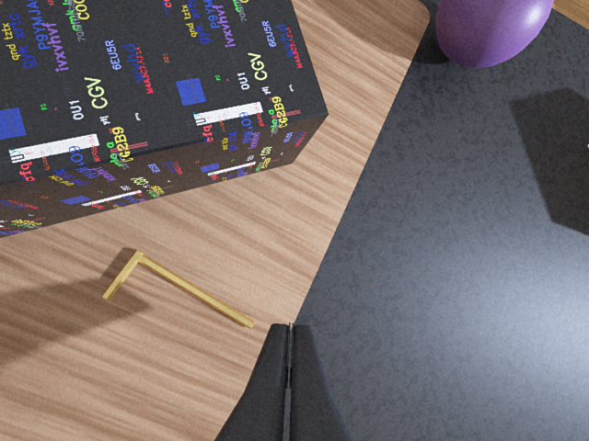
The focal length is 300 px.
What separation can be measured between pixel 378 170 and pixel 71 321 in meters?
0.172

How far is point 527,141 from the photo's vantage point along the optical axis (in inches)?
8.19

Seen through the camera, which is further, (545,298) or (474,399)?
(545,298)

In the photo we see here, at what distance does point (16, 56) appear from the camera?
0.283 feet

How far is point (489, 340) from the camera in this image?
0.183m

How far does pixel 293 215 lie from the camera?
163mm

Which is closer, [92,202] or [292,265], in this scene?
[92,202]

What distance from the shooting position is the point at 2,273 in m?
0.130

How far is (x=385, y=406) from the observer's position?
16.3 cm

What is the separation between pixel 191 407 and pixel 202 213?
0.091m

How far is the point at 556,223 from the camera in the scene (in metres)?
0.205

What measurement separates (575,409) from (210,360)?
0.753 ft

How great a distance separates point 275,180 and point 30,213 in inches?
4.06

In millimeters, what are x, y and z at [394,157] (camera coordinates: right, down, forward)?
(60, -38, 182)

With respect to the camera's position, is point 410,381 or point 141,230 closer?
point 141,230

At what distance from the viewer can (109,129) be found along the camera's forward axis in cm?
9.0

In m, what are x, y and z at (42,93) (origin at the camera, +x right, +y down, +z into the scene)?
(-0.072, -0.037, 0.087)
